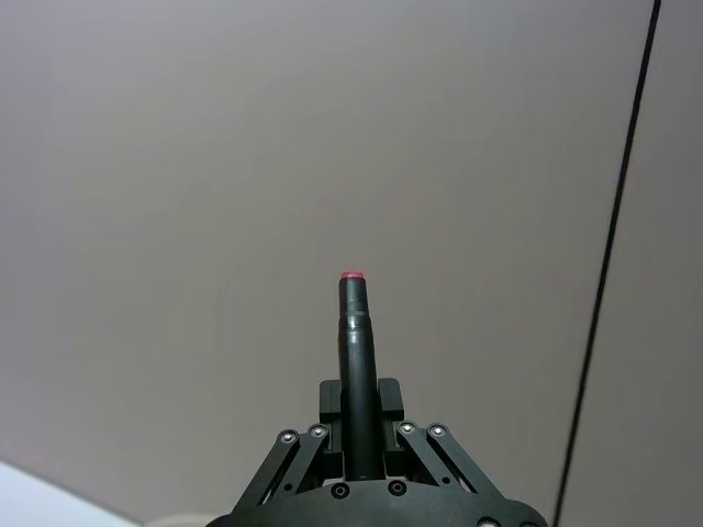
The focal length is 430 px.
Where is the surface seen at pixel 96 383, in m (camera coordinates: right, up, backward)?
(-0.270, -0.128, -0.456)

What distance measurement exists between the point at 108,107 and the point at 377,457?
43.9 cm

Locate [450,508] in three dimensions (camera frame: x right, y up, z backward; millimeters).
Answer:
(22, -52, -91)

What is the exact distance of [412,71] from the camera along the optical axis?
0.321 metres

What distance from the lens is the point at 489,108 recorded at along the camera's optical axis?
306 millimetres

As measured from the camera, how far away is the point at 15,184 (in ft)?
1.547

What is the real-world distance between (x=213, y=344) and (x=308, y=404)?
0.107m

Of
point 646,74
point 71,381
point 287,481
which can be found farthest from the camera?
point 71,381

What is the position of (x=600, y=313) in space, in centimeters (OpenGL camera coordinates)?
(17.0, -3.4, -29.2)

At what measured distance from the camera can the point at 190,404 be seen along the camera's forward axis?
1.368ft

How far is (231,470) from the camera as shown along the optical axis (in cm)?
40.5

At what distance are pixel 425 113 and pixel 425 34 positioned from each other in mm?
56

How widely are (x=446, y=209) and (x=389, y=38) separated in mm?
136

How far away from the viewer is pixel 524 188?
30.3cm

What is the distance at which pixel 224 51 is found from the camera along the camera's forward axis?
37.9cm

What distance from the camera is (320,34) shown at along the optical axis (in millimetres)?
349

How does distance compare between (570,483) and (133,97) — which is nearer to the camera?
(570,483)

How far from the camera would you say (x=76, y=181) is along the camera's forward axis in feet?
1.458

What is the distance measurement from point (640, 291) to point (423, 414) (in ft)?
0.578

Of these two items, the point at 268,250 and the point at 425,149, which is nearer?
the point at 425,149

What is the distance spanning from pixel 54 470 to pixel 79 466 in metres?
0.039

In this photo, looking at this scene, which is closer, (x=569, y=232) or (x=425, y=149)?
(x=569, y=232)

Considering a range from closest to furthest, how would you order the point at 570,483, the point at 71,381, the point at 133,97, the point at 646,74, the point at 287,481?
1. the point at 287,481
2. the point at 646,74
3. the point at 570,483
4. the point at 133,97
5. the point at 71,381
